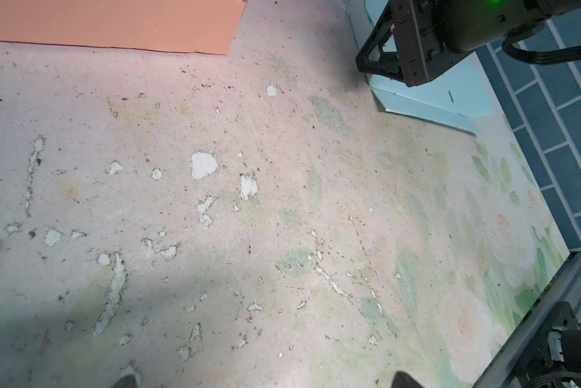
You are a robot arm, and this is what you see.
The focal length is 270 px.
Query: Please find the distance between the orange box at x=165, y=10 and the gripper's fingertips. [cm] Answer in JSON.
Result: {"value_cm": 20.7}
